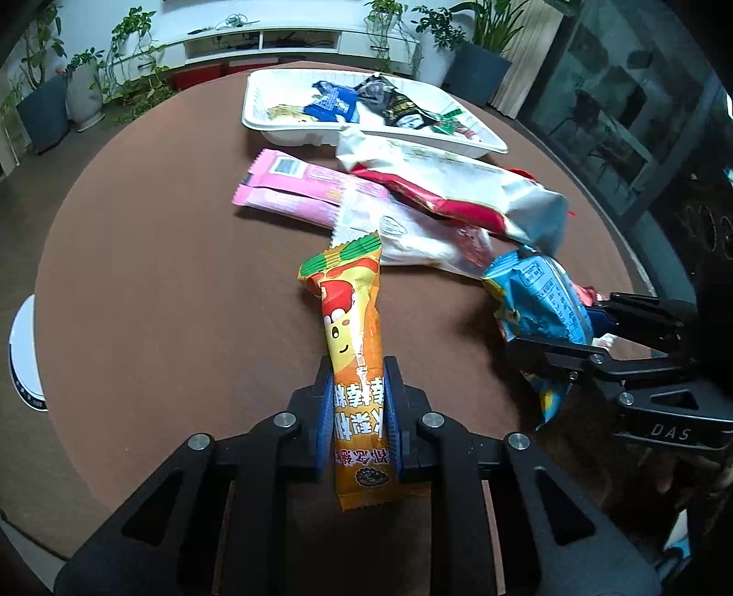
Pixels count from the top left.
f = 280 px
Q: What is the distance between the camera and point [188, 118]?
A: 26.0 cm
Q: Check whether the distance from the camera to point [581, 320] exceeds 18 cm. True or false?
A: false
Q: Find the depth of point [212, 251].
A: 17.2 cm
Q: How far is point [188, 118] located from point [390, 61]?
A: 177.4 cm
